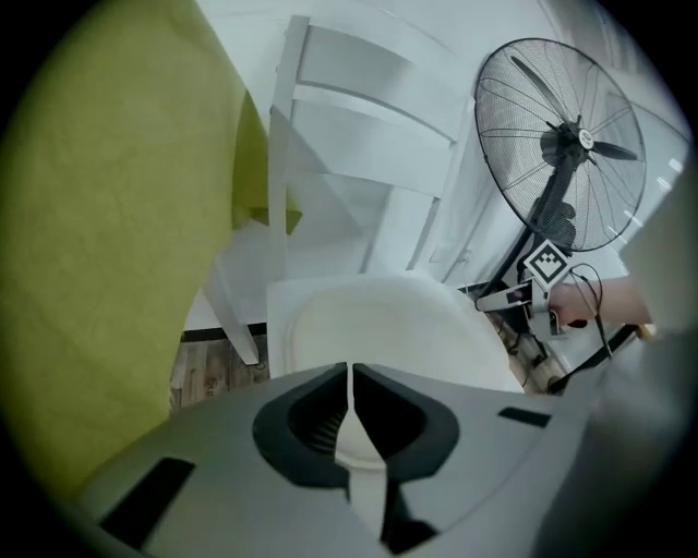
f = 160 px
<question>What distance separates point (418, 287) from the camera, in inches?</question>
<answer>14.3 inches</answer>
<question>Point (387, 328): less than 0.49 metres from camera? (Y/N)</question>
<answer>Y</answer>
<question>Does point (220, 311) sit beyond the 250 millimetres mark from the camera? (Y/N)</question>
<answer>Y</answer>
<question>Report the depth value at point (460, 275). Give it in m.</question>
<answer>0.973 metres</answer>
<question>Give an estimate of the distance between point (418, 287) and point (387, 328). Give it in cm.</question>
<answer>15.4 centimetres</answer>
